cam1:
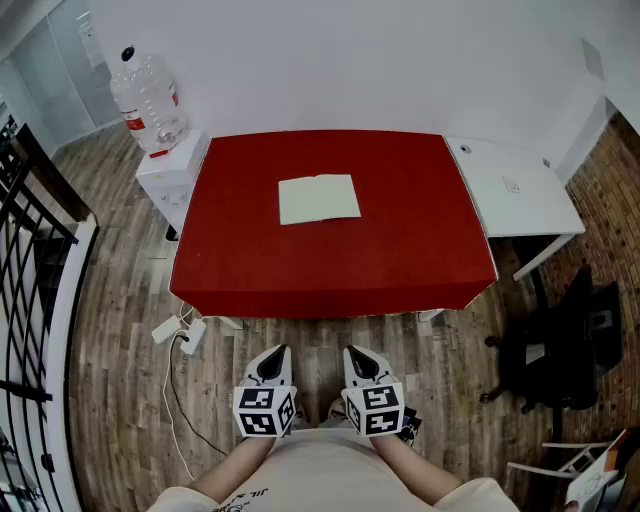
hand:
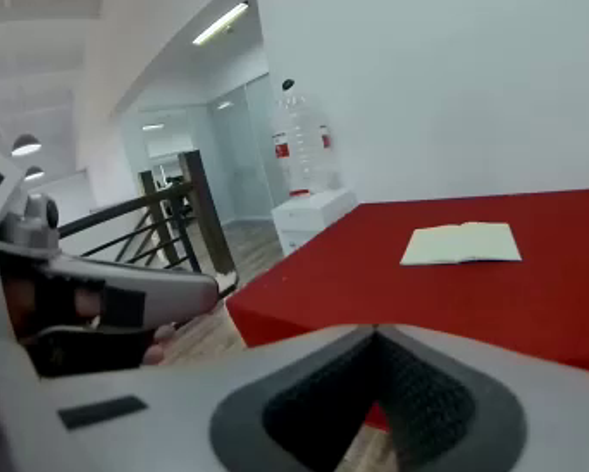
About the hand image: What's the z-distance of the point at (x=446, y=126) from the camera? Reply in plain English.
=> The camera is separated from the point at (x=446, y=126) by 0.85 metres.
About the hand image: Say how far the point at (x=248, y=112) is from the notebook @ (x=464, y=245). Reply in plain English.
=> Measured point to point, the point at (x=248, y=112) and the notebook @ (x=464, y=245) are 4.53 metres apart.
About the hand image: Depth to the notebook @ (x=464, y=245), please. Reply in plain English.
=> The depth of the notebook @ (x=464, y=245) is 0.59 metres.
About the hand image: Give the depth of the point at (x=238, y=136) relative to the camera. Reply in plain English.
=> The point at (x=238, y=136) lies at roughly 4.74 metres from the camera.
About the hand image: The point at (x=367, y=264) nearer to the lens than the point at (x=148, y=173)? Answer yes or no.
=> Yes
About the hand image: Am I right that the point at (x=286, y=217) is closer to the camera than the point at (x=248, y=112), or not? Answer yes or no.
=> Yes
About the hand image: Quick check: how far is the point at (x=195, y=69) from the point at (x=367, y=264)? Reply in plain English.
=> distance from the point at (x=195, y=69) to the point at (x=367, y=264) is roughly 5.68 metres
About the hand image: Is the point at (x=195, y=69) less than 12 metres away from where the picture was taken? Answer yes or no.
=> Yes
